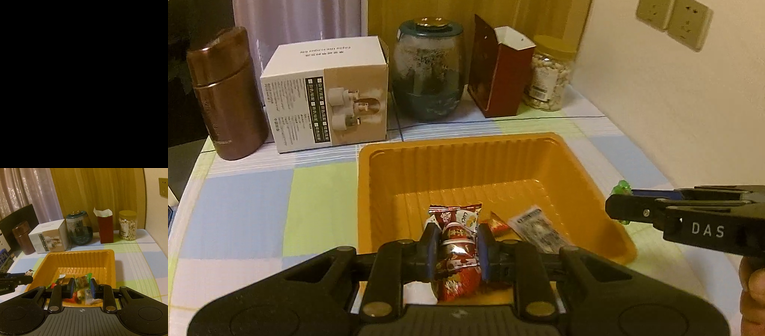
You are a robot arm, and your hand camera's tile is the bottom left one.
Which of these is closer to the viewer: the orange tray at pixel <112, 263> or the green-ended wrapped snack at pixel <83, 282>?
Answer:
green-ended wrapped snack
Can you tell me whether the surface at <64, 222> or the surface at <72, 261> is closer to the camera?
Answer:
surface at <72, 261>
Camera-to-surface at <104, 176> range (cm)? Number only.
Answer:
37.5
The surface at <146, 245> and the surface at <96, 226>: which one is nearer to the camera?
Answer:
surface at <146, 245>
